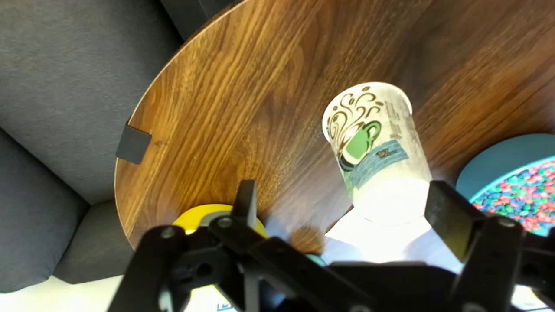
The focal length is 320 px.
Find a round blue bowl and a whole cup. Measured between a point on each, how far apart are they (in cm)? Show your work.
Round blue bowl: pixel (525, 151), depth ≈ 30.0 cm
Whole cup: pixel (370, 134), depth ≈ 26.0 cm
Difference across the image ≈ 15.7 cm
Depth difference = 30.0 - 26.0 = 4.0 cm
Total distance = √(difference across the image² + depth difference²) = √(15.7² + 4.0²) = 16.2 cm
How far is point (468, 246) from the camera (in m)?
0.125
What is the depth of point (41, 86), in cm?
101.1
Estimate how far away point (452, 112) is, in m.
0.319
